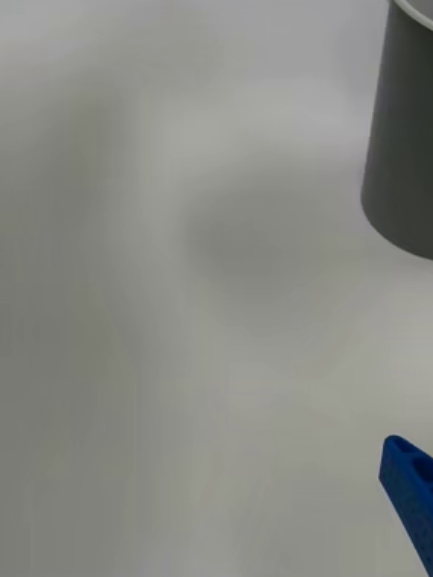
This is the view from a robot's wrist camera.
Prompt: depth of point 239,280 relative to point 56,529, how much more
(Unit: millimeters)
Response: 153 mm more distance.

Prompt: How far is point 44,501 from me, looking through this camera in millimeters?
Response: It's roughly 409 mm from the lens.

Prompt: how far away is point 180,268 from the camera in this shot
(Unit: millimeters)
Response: About 556 mm.

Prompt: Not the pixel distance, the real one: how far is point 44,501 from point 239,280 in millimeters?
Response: Looks like 255 mm.

